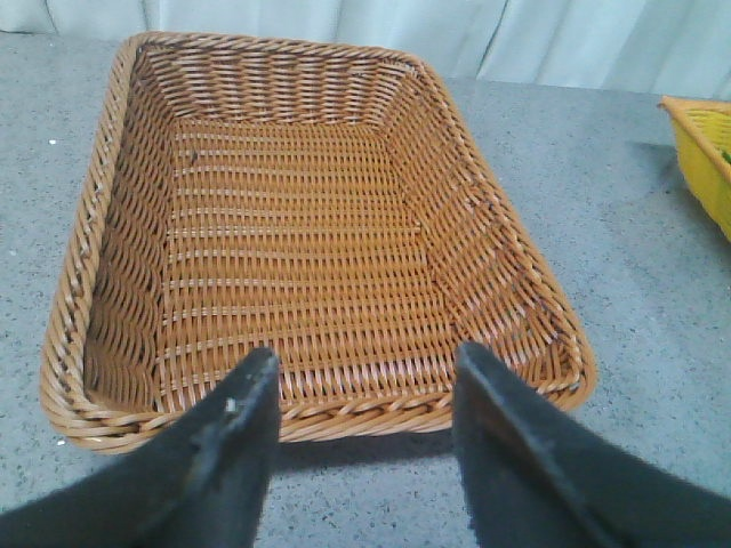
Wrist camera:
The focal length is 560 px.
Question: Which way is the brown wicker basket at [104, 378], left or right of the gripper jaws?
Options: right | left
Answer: left

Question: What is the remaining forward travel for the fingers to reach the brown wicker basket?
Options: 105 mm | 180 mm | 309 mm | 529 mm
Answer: 105 mm

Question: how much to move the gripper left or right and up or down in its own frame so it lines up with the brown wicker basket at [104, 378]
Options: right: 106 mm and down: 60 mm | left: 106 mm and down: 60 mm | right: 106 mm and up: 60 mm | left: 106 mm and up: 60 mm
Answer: left: 106 mm and down: 60 mm

